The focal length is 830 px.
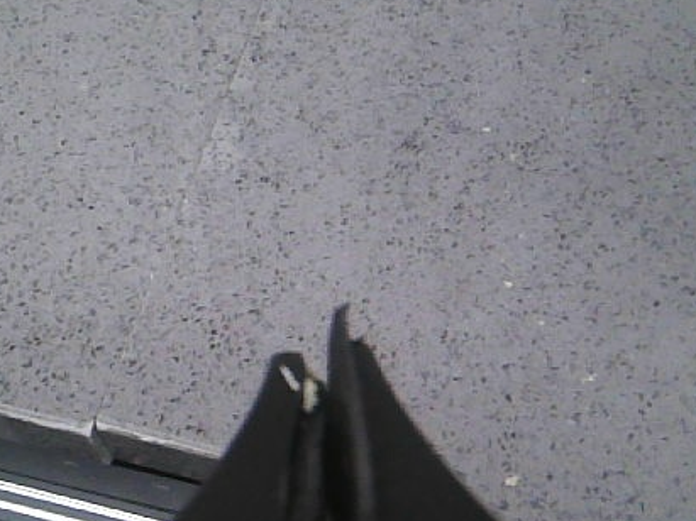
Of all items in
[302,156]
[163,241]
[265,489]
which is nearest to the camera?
[265,489]

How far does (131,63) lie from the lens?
1.189 feet

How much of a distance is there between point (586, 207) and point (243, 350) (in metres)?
0.149

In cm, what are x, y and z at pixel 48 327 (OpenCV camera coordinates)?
(-10.9, 2.4, 30.2)

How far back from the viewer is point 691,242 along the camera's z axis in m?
0.335

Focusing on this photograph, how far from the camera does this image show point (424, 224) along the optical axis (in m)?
0.331

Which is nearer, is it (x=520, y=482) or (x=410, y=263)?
(x=520, y=482)

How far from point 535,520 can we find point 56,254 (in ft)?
0.638

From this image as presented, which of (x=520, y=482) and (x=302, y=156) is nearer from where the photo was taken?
(x=520, y=482)

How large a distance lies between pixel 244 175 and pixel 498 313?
0.114 meters

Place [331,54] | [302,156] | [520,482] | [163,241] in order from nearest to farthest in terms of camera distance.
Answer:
1. [520,482]
2. [163,241]
3. [302,156]
4. [331,54]

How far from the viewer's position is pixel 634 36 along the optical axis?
388mm

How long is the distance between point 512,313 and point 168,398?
12.8 centimetres

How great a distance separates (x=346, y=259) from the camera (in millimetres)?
322

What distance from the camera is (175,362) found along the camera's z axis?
0.979ft

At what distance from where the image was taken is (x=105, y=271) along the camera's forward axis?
0.314 m

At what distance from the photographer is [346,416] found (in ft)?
0.311

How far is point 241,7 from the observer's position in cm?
38.2

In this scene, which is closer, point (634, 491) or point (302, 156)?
point (634, 491)

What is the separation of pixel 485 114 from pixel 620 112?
5.9cm

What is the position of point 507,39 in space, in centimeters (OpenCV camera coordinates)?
(7.4, -10.2, 38.3)

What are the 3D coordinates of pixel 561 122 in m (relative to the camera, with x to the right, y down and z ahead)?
(0.092, -0.060, 0.361)

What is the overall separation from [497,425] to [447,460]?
0.071ft
